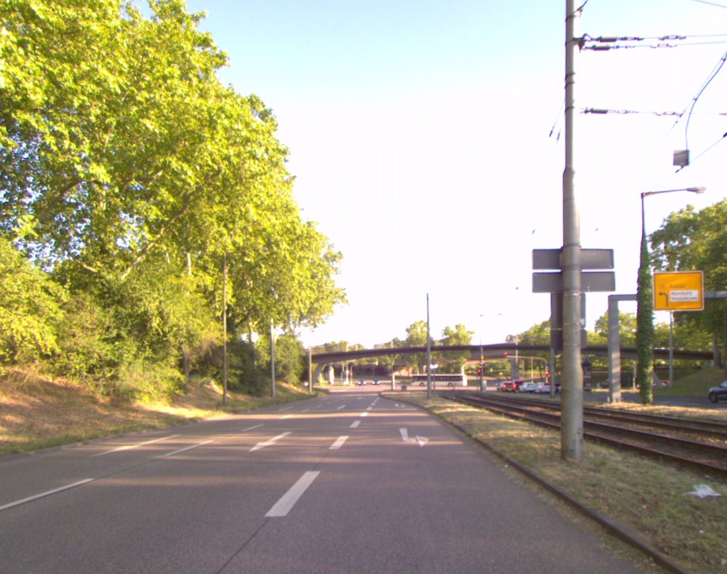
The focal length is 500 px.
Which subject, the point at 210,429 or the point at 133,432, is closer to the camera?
the point at 133,432

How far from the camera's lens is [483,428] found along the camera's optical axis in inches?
560

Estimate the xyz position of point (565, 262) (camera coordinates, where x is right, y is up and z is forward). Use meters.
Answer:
(3.24, 0.35, 8.20)

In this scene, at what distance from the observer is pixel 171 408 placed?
27.0m

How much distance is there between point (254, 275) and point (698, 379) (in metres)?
47.3

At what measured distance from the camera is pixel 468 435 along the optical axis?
43.0 ft

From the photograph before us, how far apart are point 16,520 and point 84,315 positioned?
21.6 meters

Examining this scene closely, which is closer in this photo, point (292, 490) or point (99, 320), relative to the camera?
point (292, 490)

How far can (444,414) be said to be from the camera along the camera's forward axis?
2137cm

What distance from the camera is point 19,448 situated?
13.2 metres

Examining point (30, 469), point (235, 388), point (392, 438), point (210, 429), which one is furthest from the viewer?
point (235, 388)

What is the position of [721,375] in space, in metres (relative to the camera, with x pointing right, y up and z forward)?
(36.42, -8.94, 49.08)

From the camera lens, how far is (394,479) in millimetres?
8131

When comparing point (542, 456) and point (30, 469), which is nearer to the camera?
point (542, 456)

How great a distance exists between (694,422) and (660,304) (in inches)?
420

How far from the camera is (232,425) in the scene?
814 inches

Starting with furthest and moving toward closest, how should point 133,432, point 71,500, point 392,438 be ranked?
point 133,432 > point 392,438 > point 71,500

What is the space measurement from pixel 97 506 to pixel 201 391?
29889 millimetres

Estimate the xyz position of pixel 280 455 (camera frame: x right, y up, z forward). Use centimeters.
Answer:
(-198, -398, 1147)

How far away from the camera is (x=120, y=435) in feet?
55.4

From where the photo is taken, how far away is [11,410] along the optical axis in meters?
17.1

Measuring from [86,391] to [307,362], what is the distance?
46.7 metres

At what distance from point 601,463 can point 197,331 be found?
21529 millimetres
